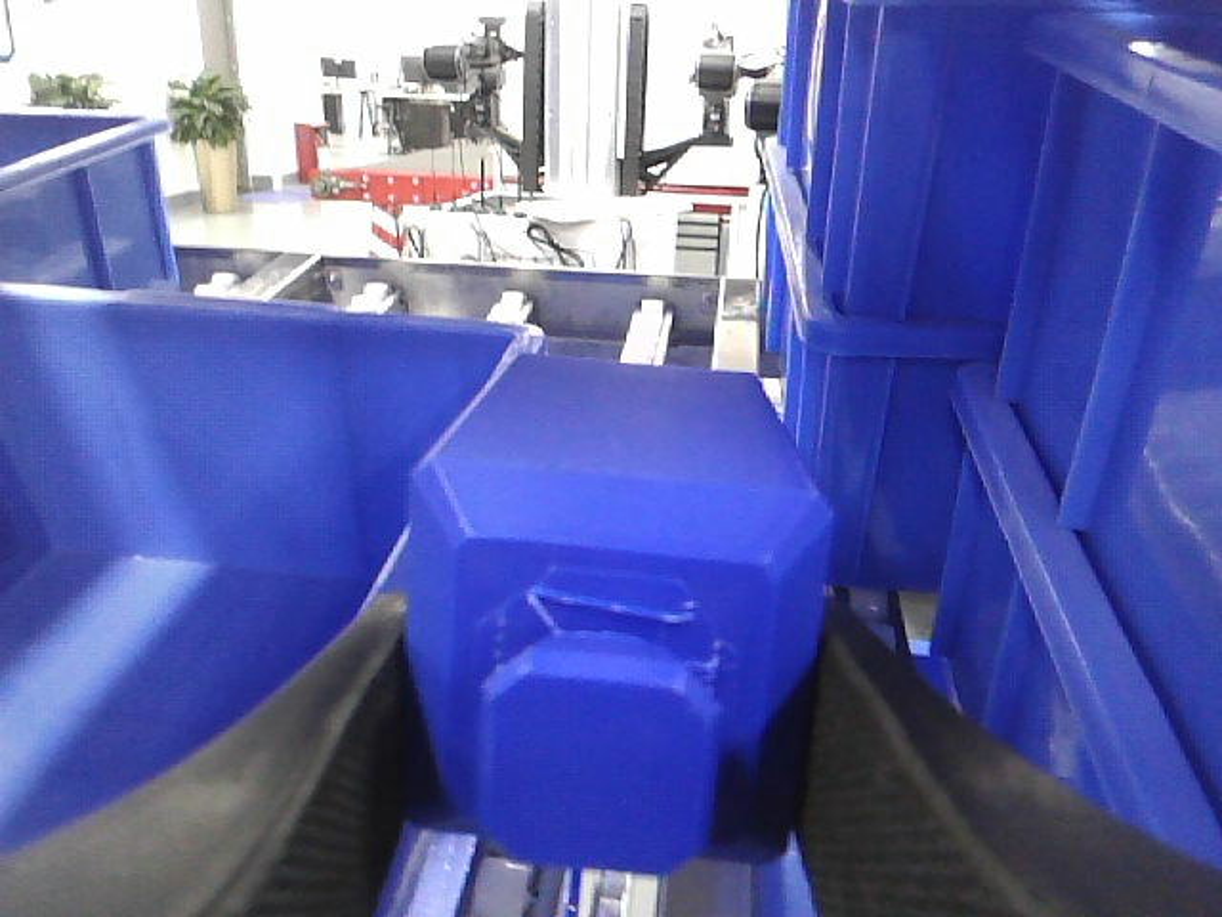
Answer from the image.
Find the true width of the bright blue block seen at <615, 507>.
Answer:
4.4 centimeters
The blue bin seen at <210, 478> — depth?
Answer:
53.9 centimeters
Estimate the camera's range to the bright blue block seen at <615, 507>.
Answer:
9.6 centimeters
